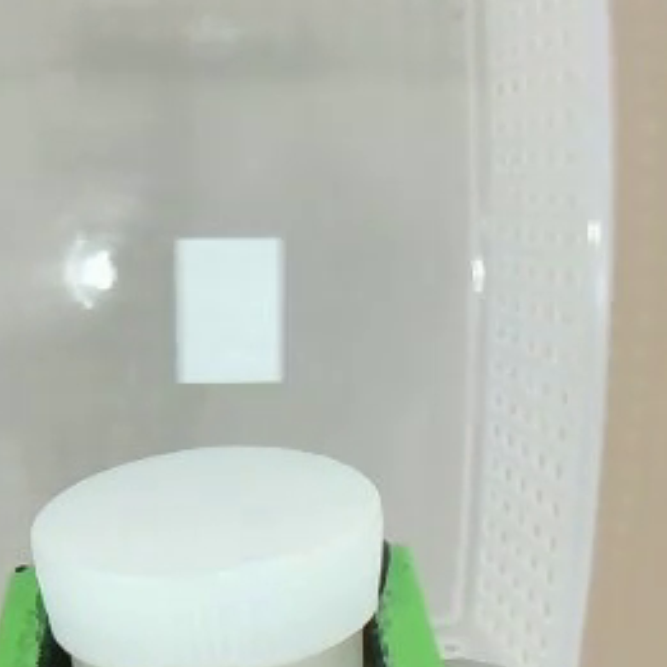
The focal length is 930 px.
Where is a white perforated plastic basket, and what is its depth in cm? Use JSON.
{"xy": [226, 108], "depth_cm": 30.6}
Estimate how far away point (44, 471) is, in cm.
33.0
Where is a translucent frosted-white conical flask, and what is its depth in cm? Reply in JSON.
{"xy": [213, 573], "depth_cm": 11.7}
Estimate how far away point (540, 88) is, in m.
0.269
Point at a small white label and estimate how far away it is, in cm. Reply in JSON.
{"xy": [231, 279], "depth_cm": 31.8}
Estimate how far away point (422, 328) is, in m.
0.329
